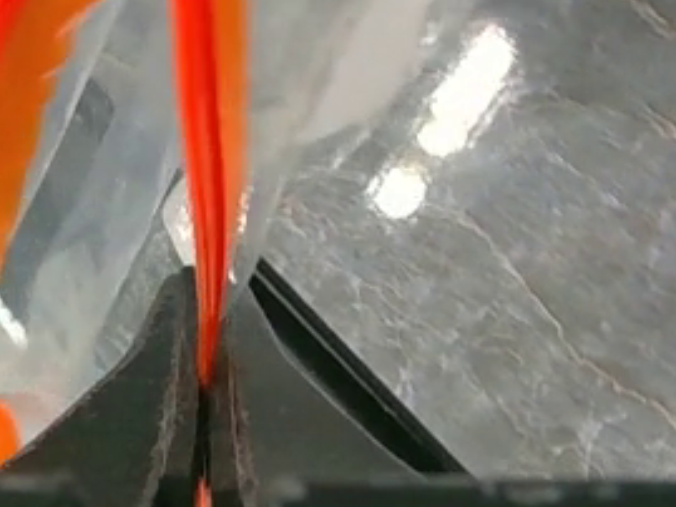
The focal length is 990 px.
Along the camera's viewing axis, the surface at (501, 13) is 33.2 cm out.
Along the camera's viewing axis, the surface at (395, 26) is 35.3 cm out.
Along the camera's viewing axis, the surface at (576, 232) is 33.4 cm out.
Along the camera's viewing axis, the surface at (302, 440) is 8.8 cm out.
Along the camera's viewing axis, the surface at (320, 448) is 8.6 cm out.
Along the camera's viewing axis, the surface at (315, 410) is 9.5 cm out.
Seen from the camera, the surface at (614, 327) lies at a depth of 33.4 cm.
